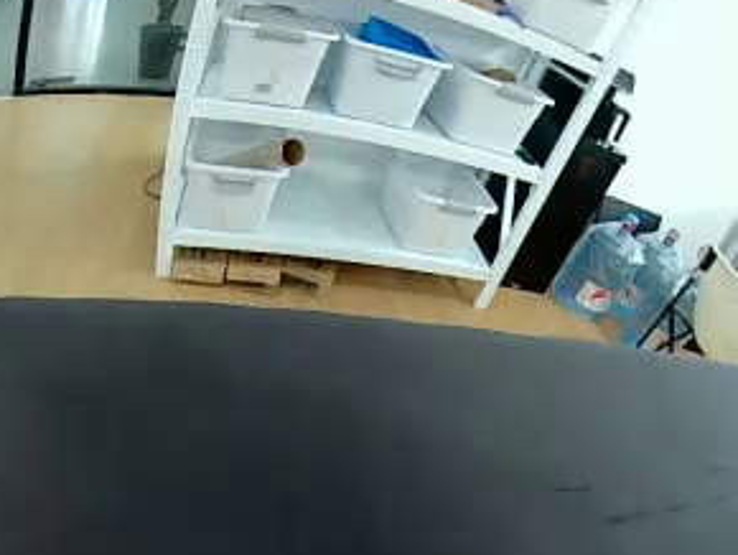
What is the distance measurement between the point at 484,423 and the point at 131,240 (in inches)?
61.82

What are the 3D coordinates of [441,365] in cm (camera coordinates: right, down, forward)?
(6.1, 7.4, 44.6)

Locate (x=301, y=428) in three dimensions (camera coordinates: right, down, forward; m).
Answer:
(-0.047, 0.100, 0.349)

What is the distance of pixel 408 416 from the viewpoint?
0.386 meters

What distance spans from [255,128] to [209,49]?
30.3 cm

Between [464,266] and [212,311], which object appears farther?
[464,266]

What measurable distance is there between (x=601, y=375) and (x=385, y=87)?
3.631 feet

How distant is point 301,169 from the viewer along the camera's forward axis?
2026 mm

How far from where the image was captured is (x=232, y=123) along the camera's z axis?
62.69 inches

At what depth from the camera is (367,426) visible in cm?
36.7

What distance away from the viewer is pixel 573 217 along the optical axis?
1.932 metres

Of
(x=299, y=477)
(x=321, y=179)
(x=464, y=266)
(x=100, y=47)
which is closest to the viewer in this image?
(x=299, y=477)

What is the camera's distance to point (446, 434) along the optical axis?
1.252ft

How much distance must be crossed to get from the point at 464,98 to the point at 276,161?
54.9 cm

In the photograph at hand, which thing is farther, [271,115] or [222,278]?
[222,278]

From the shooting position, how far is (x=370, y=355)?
0.430m

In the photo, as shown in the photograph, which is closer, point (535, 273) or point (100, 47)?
point (535, 273)

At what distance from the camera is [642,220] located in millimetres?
2320

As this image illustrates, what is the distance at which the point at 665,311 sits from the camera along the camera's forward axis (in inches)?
68.17

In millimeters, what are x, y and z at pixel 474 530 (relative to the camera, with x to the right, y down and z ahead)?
(67, 164, 315)

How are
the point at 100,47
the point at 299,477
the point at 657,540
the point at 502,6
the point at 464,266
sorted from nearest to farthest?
the point at 299,477
the point at 657,540
the point at 502,6
the point at 464,266
the point at 100,47

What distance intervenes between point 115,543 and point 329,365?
0.210 meters

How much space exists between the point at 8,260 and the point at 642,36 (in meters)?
2.464
